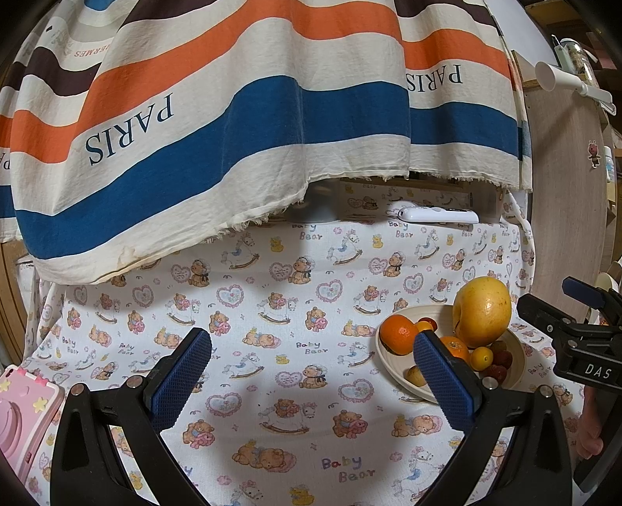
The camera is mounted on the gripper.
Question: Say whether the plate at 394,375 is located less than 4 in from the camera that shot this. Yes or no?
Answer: no

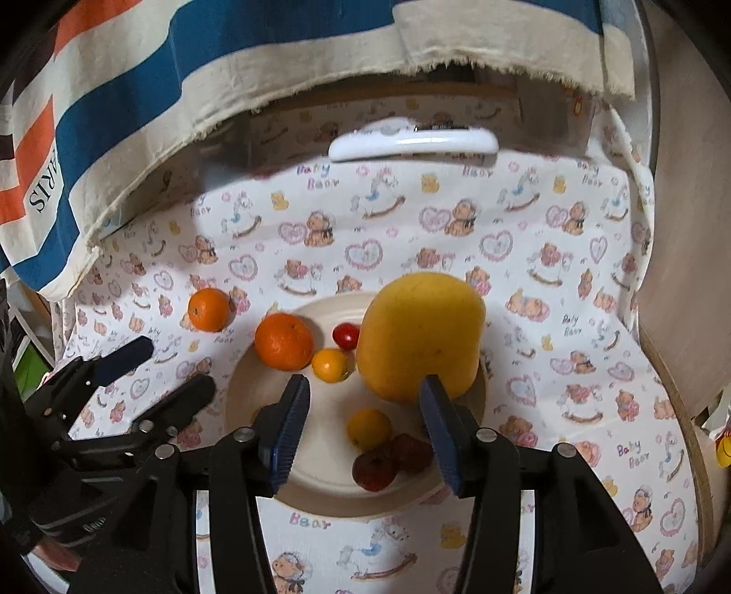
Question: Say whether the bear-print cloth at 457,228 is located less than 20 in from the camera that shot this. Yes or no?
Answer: yes

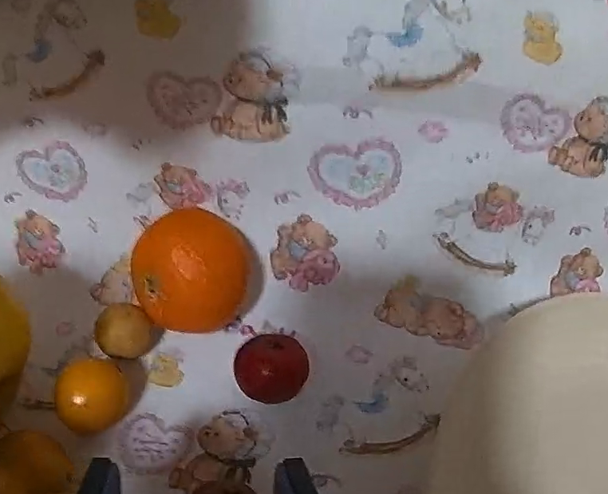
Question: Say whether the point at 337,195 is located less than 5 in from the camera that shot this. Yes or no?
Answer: no

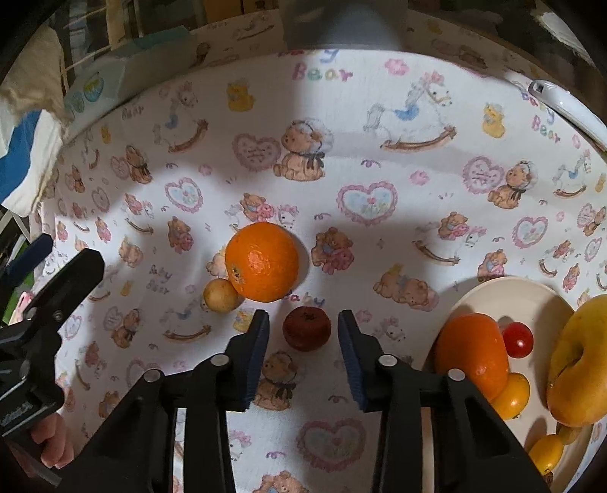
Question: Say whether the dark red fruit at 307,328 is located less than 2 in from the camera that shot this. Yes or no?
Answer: no

